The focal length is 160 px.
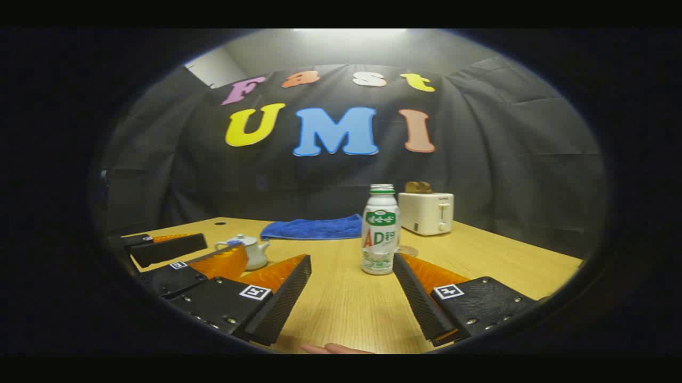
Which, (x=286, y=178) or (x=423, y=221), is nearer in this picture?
(x=423, y=221)

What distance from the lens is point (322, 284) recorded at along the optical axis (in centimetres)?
22.1

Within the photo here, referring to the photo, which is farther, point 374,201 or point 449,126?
point 449,126

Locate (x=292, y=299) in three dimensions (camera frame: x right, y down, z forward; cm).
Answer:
(-3.4, 7.6, 8.8)

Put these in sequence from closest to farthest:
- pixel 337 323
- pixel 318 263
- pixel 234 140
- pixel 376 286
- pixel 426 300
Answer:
pixel 426 300
pixel 337 323
pixel 376 286
pixel 318 263
pixel 234 140

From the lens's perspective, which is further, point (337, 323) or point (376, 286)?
point (376, 286)

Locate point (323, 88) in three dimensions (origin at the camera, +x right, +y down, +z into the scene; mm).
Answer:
(-88, -654, 581)

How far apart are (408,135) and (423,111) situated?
0.704 feet

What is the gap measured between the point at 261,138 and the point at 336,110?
375mm

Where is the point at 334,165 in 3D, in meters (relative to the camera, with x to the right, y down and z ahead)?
(-0.026, -0.181, 0.644)

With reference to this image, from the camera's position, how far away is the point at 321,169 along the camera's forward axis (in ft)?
2.123

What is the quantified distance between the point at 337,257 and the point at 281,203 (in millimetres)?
444

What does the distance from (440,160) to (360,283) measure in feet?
2.341

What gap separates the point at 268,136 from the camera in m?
0.622

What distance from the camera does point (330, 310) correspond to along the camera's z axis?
15.6 centimetres

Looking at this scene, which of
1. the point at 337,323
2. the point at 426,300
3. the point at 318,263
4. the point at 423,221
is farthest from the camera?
the point at 423,221

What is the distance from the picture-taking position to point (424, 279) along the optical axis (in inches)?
3.55

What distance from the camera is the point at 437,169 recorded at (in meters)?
0.642

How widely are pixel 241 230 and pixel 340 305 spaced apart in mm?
498

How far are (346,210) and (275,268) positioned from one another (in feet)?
1.854

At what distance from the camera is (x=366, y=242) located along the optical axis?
0.249 metres

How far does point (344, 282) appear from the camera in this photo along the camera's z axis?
231mm

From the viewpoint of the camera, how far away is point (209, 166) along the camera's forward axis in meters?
0.592
